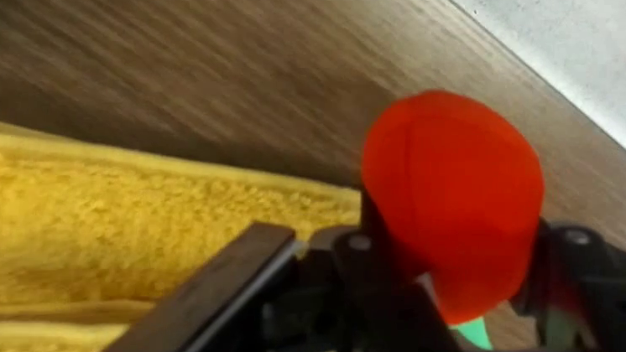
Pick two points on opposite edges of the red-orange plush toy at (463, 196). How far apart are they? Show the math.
Real span: about 3.8 cm
Endpoints: (389, 233), (538, 160)
Span in the image = sqrt((538 - 389)^2 + (233 - 160)^2) = 166 px
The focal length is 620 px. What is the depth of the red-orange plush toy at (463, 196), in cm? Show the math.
Distance = focal length * real span / span in the image = 620 * 3.8 / 166 = 14.2 cm
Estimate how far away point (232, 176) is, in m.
0.177
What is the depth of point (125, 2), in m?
0.165
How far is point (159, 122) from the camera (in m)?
0.175
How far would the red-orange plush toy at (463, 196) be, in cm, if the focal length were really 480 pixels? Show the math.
Distance = focal length * real span / span in the image = 480 * 3.8 / 166 = 11.0 cm
